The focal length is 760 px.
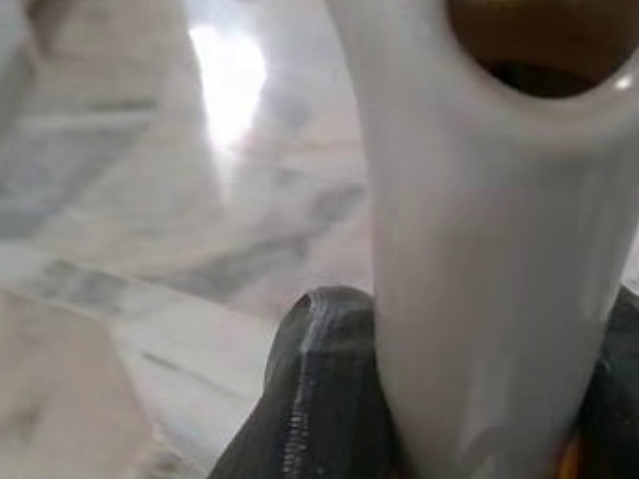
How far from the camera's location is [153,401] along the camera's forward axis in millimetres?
972

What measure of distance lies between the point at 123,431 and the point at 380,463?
93.6 centimetres

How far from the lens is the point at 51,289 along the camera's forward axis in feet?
3.672

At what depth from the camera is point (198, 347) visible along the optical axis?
3.361ft

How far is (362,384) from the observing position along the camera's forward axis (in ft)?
0.257

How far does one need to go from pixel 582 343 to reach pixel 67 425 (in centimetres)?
98.1

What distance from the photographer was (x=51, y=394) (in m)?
0.994

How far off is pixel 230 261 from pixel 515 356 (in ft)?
3.543

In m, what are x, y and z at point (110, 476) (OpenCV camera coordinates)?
(-0.243, 0.278, 0.911)

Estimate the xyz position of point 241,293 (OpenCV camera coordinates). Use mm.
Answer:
(-107, 77, 1085)

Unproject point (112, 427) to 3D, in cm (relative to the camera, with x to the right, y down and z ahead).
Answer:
(-25.0, 23.1, 95.2)

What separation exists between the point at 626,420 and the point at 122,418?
3.149 ft

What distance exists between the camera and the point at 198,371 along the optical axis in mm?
998

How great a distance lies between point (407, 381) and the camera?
0.069 m

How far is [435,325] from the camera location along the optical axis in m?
0.060

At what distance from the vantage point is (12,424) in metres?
0.969
